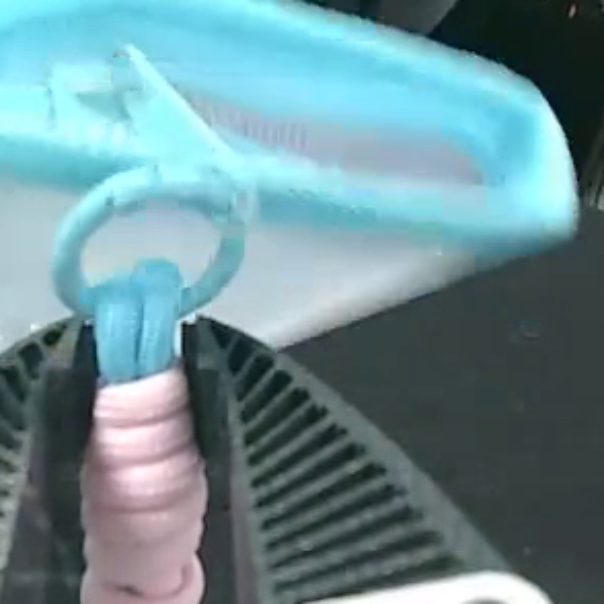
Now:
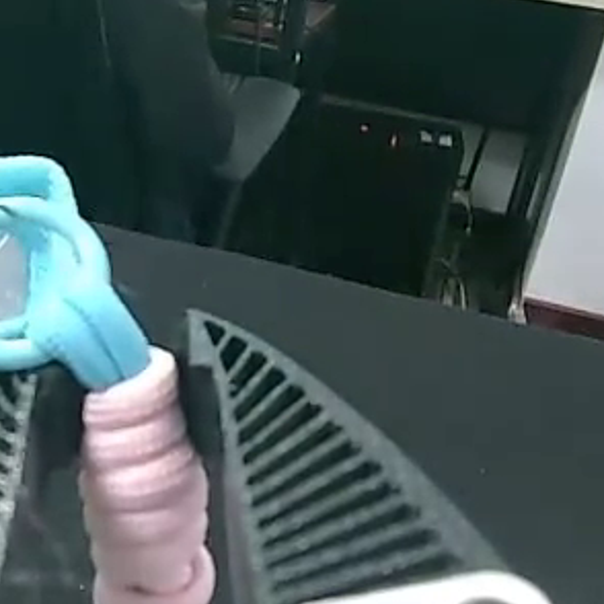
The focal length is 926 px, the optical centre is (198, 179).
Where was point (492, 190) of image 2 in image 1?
out of view
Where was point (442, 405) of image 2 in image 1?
out of view
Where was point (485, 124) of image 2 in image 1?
out of view
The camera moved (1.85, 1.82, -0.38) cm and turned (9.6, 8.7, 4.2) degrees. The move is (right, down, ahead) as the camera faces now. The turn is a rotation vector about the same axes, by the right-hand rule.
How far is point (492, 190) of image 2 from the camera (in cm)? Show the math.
Match in image 1: out of view, so can't triangulate
Depth ≈ 168.9 cm
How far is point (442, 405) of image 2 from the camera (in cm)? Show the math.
Match in image 1: out of view, so can't triangulate
Depth ≈ 36.5 cm
